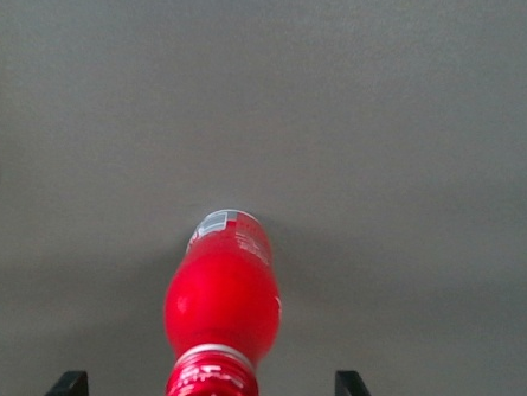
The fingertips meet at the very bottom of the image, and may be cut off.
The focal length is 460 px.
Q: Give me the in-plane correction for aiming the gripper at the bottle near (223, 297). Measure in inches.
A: Right by 0.2 in, up by 1.0 in.
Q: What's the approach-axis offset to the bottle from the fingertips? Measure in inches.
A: 0.7 in.
